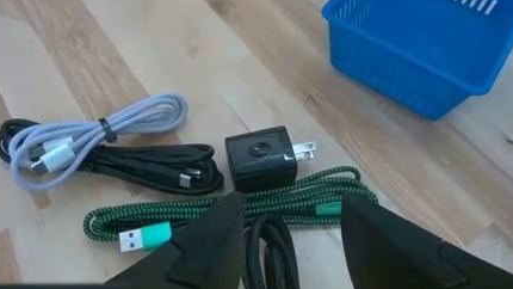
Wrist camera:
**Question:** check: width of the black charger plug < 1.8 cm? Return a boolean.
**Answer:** False

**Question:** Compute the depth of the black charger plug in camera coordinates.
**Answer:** Looks like 23.1 cm.

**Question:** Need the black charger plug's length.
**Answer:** Roughly 5.5 cm at its longest.

